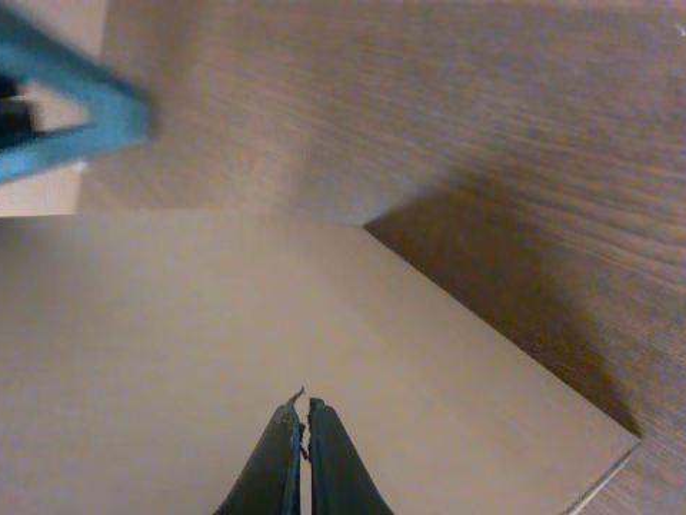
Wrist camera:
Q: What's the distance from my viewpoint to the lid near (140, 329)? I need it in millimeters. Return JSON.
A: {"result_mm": 142}
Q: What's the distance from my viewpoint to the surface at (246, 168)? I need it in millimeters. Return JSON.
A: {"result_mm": 412}
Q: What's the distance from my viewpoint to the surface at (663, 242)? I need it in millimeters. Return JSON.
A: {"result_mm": 208}
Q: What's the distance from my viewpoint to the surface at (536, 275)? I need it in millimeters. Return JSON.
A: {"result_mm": 243}
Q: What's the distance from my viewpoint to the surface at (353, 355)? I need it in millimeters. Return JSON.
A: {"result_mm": 170}
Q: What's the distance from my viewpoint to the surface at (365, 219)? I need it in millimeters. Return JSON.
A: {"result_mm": 319}
